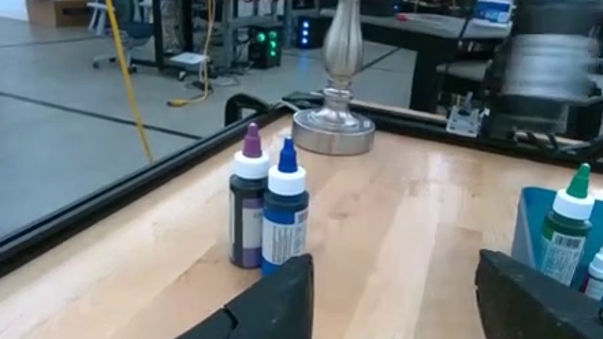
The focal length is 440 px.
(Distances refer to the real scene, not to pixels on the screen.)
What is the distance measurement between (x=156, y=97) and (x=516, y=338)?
3.663m

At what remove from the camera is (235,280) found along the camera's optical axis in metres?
0.356

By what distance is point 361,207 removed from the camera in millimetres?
480

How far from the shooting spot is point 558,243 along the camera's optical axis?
1.021ft

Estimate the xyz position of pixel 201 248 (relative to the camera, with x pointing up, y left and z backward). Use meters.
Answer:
(-0.069, 0.086, -0.396)

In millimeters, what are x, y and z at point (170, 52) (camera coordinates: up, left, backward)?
(991, 1100, -3944)

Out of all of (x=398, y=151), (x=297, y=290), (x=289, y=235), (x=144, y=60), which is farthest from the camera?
(x=144, y=60)

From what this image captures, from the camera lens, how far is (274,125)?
70.8 cm

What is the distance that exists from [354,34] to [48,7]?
569.9 cm

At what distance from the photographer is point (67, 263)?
367 mm

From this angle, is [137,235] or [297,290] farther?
[137,235]

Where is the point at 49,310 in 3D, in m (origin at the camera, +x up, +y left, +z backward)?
(-0.097, 0.170, -0.316)

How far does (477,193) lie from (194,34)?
12.453 ft

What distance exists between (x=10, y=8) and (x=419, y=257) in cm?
635.0

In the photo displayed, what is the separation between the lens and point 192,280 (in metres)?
0.353

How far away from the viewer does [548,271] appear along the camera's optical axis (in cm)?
32.2

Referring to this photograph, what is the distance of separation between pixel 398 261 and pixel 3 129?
9.815 feet

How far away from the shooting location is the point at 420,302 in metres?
0.339

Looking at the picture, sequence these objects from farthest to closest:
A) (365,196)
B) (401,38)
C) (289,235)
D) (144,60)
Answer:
(144,60) → (401,38) → (365,196) → (289,235)

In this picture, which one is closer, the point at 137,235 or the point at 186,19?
the point at 137,235

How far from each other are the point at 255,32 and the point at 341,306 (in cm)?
452.5

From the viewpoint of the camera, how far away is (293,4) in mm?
4995
